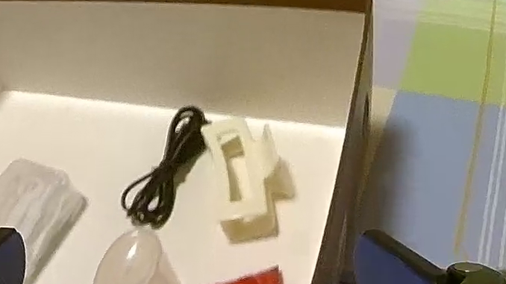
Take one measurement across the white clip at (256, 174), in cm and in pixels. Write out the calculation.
True size: about 4.1 cm
Edge pixels: (216, 183), (279, 170)
Size in pixels = sqrt((279 - 216)^2 + (183 - 170)^2) = 64 px
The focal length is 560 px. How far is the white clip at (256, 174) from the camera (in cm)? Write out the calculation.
Distance = focal length * true size / size in pixels = 560 * 4.1 / 64 = 35.9 cm
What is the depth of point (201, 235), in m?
0.360
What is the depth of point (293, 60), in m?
0.373
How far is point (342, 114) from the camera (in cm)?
39.2
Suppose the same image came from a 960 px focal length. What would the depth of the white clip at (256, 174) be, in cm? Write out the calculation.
Distance = focal length * true size / size in pixels = 960 * 4.1 / 64 = 61.5 cm
